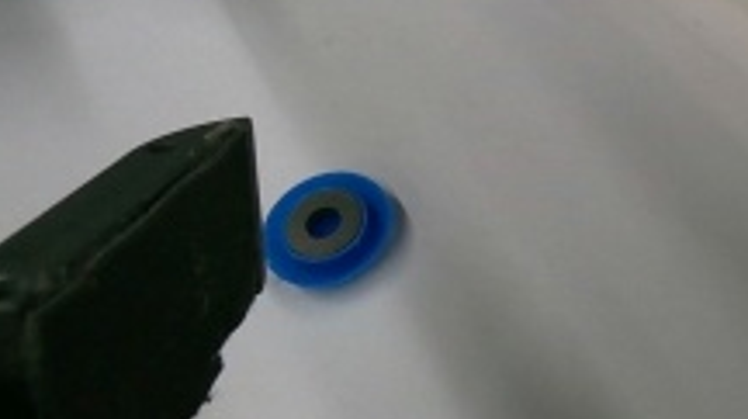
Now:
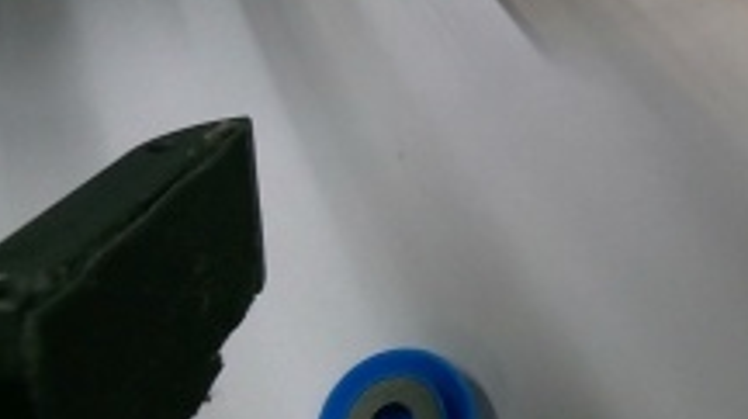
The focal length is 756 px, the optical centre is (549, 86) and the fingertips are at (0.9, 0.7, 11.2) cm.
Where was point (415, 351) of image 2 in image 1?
[347, 173]
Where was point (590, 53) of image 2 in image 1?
out of view
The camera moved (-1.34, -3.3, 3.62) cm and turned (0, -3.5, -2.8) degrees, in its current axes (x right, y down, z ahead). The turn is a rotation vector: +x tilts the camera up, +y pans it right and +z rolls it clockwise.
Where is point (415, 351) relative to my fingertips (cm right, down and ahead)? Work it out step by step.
Match in image 1: (347, 173)
Lens distortion: small
With the camera's turn undone = (347, 173) rotated by (0, 3.5, 2.8) degrees = (392, 163)
Parallax in y = 163 - 351 = -188 px
Pixels from centre = 163 - 86 = 77 px
Depth = (focal length · move down - pixels from centre · move ahead) / parallax = (756 · (-3.3) - 77 · 3.62) / (-188) = (-2494.8 - 278.74) / (-188) = -2773.54 / (-188) = 14.8 cm
Right of the camera = (x - centre x) · depth / focal length = (415 - 549) · 14.8 / 756 = -2.6 cm
Down from the camera = (y - centre y) · depth / focal length = (351 - 86) · 14.8 / 756 = 5.2 cm
Offset = (right, down, depth) - fingertips = (-2.6, 5.2, 14.8) - (0.9, 0.7, 11.2) = (-3.5, 4.5, 3.6) cm
If I closed now, would that point be between the fingertips? no
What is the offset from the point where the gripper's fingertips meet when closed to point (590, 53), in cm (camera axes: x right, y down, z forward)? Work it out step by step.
Match in image 1: out of view, so can't triangulate
Estimated depth ≈ 20.3 cm
Right of the camera = (x - centre x) · depth / focal length = (590 - 549) · 20.3 / 756 = 1.1 cm
Down from the camera = (y - centre y) · depth / focal length = (53 - 86) · 20.3 / 756 = -0.9 cm
Offset = (right, down, depth) - fingertips = (1.1, -0.9, 20.3) - (0.9, 0.7, 11.2) = (0.2, -1.6, 9.1) cm
If I closed now, would that point be between the fingertips? no
